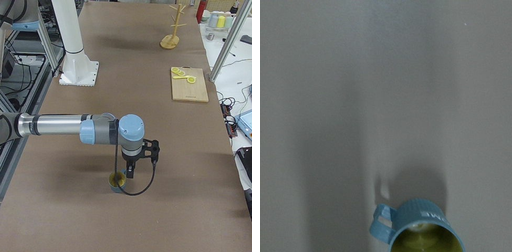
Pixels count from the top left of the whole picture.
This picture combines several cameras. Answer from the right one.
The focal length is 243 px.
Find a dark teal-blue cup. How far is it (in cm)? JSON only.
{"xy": [419, 229], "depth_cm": 35.4}
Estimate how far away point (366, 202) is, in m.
0.358
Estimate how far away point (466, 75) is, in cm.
35.4
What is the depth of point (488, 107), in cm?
35.3
